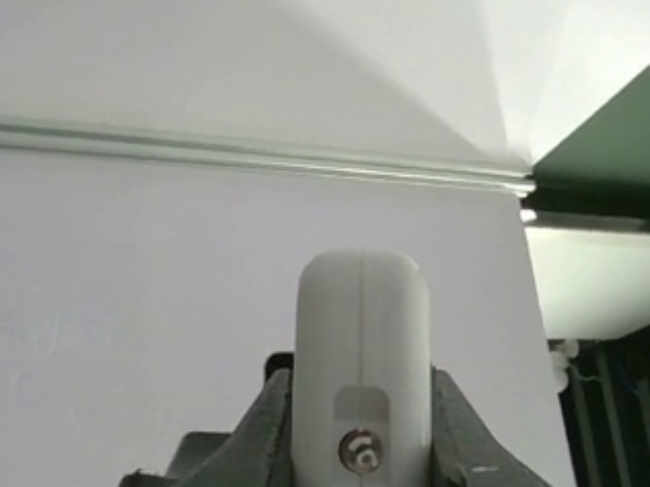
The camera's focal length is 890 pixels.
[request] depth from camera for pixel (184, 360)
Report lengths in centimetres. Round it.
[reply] 95 cm.
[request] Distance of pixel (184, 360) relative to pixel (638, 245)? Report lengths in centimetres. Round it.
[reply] 125 cm.
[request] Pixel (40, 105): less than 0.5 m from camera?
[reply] Nope.
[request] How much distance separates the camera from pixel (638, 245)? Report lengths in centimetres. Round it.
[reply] 188 cm.
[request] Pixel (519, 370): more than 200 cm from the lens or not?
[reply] Nope.
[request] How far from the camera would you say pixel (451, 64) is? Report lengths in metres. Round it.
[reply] 0.96 m.
